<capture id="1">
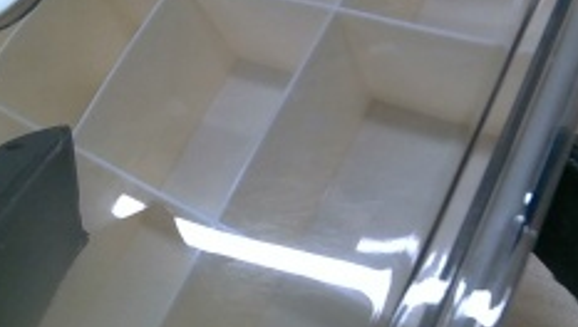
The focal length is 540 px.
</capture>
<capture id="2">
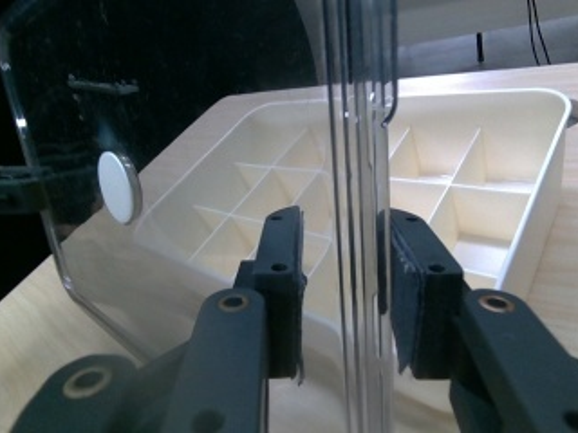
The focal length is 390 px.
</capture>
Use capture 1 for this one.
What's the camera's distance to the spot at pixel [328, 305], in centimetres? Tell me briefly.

15.9 centimetres from the camera.

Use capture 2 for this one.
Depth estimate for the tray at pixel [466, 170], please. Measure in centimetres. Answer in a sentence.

It's 27.3 centimetres away.

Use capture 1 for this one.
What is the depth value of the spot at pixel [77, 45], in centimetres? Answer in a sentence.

It's 20.1 centimetres away.

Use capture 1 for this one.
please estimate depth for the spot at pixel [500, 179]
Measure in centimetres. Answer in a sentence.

I'd say 7.8 centimetres.

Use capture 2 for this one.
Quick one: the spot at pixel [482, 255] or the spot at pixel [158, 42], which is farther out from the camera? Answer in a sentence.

The spot at pixel [482, 255] sits farther back.

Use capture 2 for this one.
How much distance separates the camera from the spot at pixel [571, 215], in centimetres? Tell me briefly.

Approximately 25.4 centimetres.

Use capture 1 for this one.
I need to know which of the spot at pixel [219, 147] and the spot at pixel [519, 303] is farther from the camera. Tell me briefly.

Farther: the spot at pixel [219, 147]

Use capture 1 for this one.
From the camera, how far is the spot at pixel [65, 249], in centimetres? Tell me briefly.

Estimated at 9.0 centimetres.

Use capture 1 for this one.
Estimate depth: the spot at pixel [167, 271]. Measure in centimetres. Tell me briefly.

18.0 centimetres or so.

